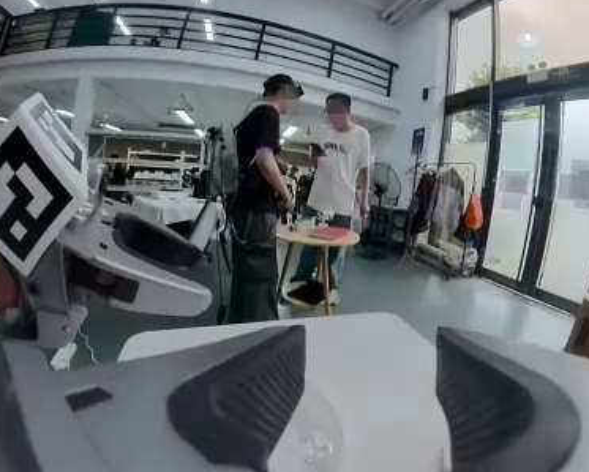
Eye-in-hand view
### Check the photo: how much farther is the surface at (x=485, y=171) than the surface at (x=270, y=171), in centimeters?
113 cm

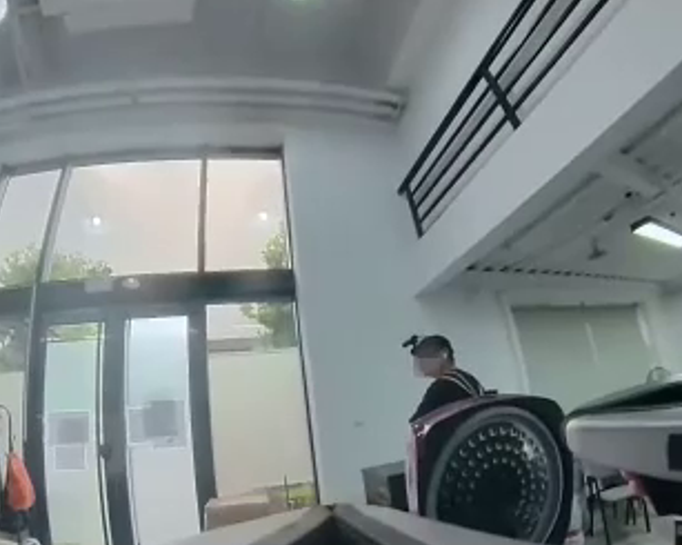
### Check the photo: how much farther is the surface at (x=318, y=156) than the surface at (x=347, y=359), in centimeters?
99 cm

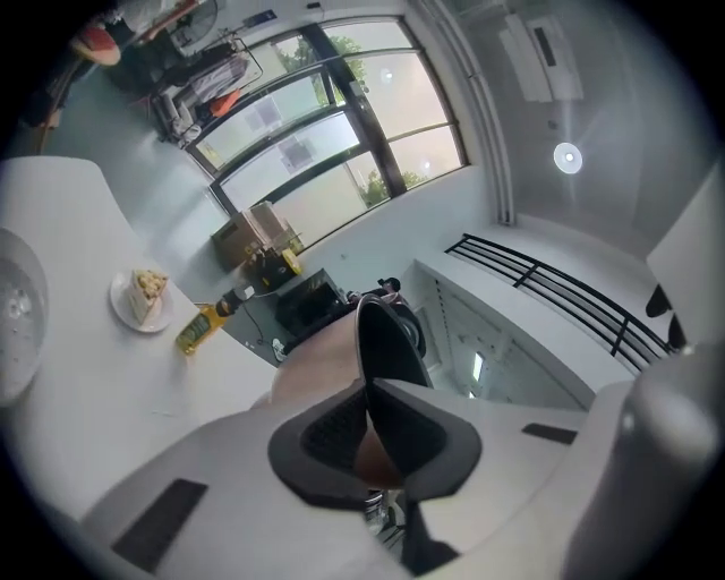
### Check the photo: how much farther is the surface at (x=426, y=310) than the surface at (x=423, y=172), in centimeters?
129 cm

